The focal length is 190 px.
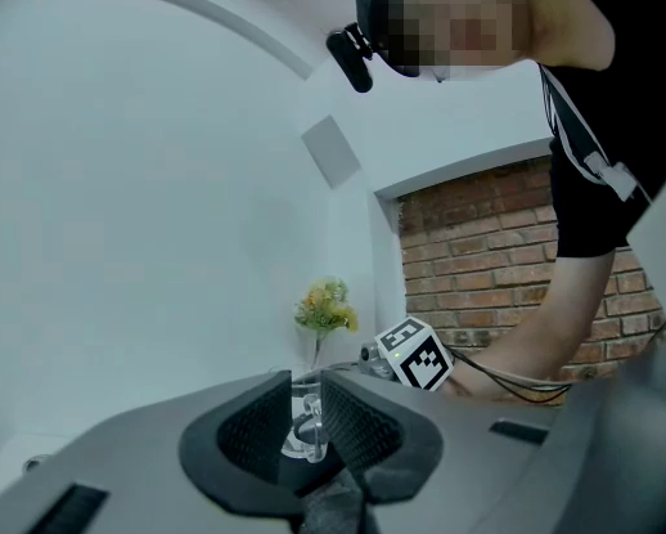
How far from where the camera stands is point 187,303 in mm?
302

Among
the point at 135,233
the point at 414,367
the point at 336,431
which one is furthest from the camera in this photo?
the point at 135,233

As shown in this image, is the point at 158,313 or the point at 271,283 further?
the point at 271,283

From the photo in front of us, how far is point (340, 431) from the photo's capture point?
0.085 metres

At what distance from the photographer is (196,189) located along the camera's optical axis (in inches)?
13.43

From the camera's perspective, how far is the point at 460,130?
0.481 m

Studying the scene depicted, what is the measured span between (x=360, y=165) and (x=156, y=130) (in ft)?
1.908

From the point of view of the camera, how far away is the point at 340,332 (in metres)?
0.532

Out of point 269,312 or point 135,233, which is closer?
point 135,233

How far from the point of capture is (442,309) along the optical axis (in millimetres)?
579

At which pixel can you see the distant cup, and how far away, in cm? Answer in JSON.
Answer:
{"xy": [307, 423], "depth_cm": 15.1}

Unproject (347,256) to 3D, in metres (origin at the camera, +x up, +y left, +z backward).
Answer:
(0.032, -0.046, -0.607)

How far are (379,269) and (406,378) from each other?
42.3 cm

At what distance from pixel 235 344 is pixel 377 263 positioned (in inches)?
17.21

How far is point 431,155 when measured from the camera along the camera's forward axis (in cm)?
53.6

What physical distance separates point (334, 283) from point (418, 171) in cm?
43.9

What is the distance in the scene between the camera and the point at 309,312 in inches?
16.41

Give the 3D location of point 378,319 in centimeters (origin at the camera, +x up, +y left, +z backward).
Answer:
(-14.8, -13.2, -53.7)
